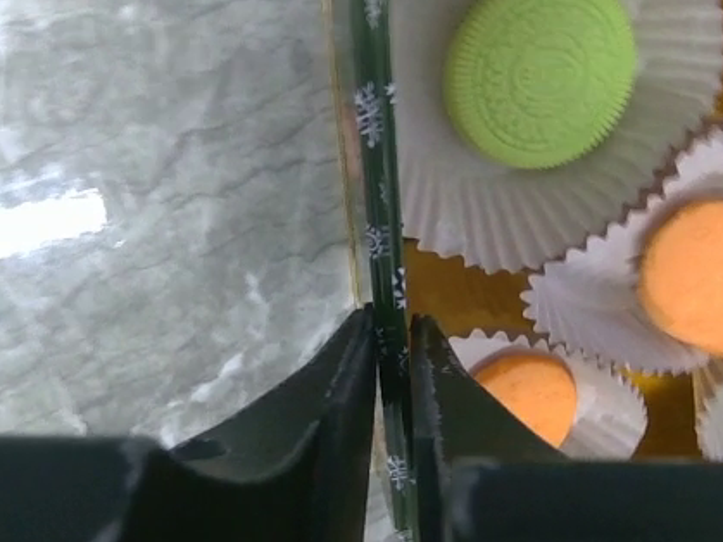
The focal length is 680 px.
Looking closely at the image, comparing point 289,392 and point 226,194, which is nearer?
point 289,392

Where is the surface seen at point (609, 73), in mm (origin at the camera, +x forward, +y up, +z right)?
(143, 44, 55)

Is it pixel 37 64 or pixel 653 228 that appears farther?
pixel 653 228

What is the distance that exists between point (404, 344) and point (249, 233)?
5.6cm

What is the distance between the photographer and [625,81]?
145 mm

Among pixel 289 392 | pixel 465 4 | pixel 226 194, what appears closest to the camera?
pixel 289 392

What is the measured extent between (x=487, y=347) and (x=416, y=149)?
5.6cm

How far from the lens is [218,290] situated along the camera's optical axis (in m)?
0.17

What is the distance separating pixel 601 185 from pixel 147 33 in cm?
10.7

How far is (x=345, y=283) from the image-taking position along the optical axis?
178 mm

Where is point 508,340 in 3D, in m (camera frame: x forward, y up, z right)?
(0.173, -0.018, 0.038)

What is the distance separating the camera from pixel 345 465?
99mm

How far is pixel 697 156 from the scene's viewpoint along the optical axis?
15.7 centimetres

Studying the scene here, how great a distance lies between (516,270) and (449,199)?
2.6 centimetres

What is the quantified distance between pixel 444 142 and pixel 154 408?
10.3cm

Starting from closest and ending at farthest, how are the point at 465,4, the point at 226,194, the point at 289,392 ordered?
1. the point at 289,392
2. the point at 465,4
3. the point at 226,194

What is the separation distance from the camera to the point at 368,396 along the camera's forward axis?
0.13 meters

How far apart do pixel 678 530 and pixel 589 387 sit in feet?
0.52

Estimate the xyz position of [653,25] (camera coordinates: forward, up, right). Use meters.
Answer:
(0.145, 0.056, 0.066)

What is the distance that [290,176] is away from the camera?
6.31 inches

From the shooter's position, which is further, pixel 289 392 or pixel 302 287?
pixel 302 287

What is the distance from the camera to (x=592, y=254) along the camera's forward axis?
0.543 ft

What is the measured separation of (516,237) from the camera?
163mm
